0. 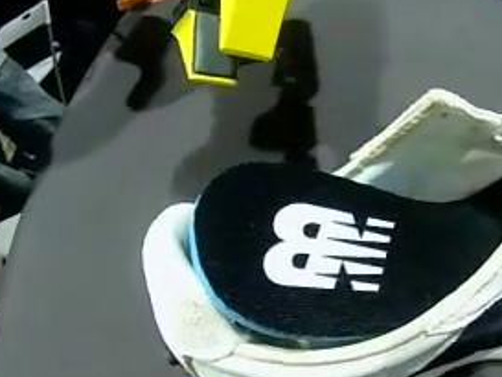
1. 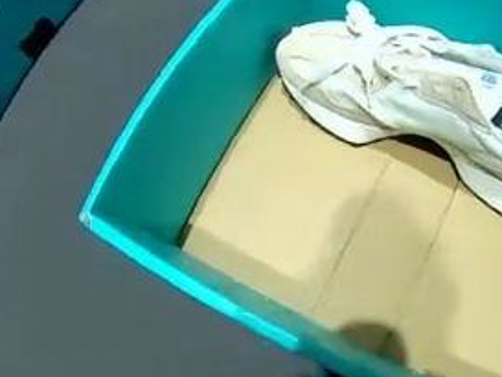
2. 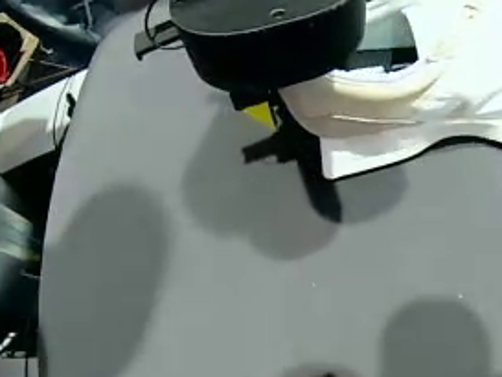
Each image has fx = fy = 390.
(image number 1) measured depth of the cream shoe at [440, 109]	10 in
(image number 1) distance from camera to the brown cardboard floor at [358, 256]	12 in
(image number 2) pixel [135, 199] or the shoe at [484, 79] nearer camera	The shoe at [484, 79]
